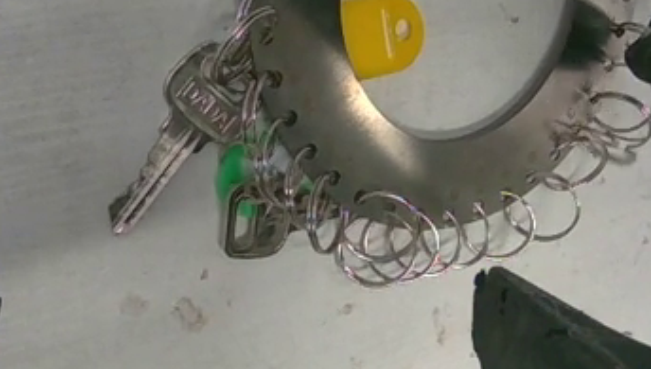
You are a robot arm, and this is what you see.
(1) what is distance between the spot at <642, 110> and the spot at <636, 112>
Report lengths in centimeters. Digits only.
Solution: 0.2
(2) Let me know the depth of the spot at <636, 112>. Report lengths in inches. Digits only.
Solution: 11.6
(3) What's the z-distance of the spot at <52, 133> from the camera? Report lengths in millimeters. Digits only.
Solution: 188
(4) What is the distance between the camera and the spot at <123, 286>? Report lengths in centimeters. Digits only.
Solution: 20.9
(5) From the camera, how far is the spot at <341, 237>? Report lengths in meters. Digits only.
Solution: 0.241
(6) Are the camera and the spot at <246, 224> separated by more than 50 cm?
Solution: nope
